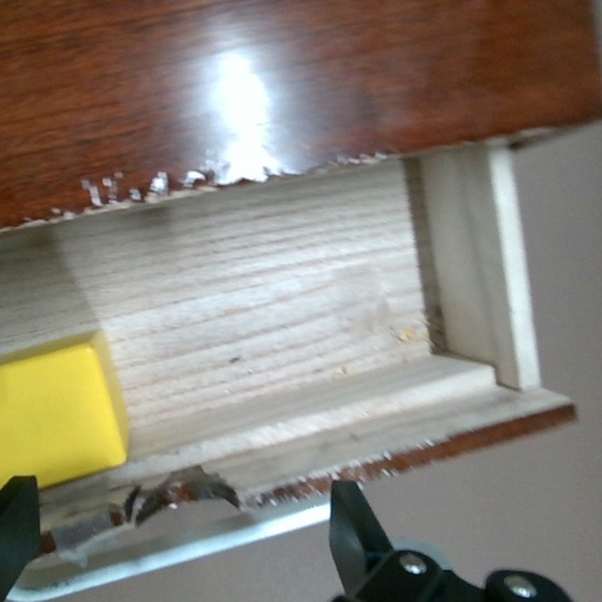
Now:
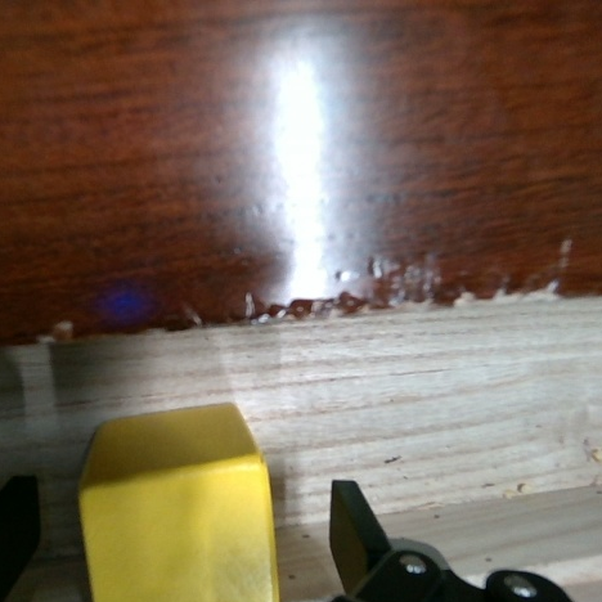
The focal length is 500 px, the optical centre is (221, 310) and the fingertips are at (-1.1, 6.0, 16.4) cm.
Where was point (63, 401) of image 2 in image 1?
out of view
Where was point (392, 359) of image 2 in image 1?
[220, 280]
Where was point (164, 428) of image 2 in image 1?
[39, 347]
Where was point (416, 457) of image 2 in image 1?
[254, 355]
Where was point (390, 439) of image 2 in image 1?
[231, 343]
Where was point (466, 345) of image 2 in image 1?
[277, 263]
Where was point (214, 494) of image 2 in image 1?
[60, 373]
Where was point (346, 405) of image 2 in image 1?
[190, 321]
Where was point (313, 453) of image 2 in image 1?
[171, 361]
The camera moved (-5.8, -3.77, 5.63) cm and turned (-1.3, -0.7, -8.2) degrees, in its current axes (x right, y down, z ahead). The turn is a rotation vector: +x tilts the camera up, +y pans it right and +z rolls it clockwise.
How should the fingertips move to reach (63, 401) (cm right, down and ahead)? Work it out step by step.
In image 1: out of view, so can't triangulate
Depth by eye ≈ 17.0 cm
Right of the camera = (x - centre x) · depth / focal length = (63 - 221) · 17.0 / 500 = -5.4 cm
Down from the camera = (y - centre y) · depth / focal length = (401 - 310) · 17.0 / 500 = 3.1 cm
From the fingertips = (right, down, depth) - fingertips = (-5.4, 3.1, 17.0) - (-1.1, 6.0, 16.4) = (-4.3, -2.9, 0.6) cm
Would the fingertips close on that exact spot? no
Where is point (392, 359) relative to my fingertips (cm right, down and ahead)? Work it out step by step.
In image 1: (220, 280)
Lens distortion: small
With the camera's turn undone = (220, 280) rotated by (1.3, 0.7, 8.2) degrees = (231, 269)
Shift in x = 231 - 392 = -161 px
Pixels from centre = 231 - 221 = 10 px
Depth = (focal length · move right - pixels from centre · move ahead) / shift = (500 · (-5.8) - 10 · 5.63) / (-161) = (-2900 - 56.3) / (-161) = -2956.3 / (-161) = 18.4 cm
Right of the camera = (x - centre x) · depth / focal length = (392 - 221) · 18.4 / 500 = 6.3 cm
Down from the camera = (y - centre y) · depth / focal length = (359 - 310) · 18.4 / 500 = 1.8 cm
From the fingertips = (right, down, depth) - fingertips = (6.3, 1.8, 18.4) - (-1.1, 6.0, 16.4) = (7.4, -4.2, 2.0) cm
Would the fingertips close on that exact spot? no
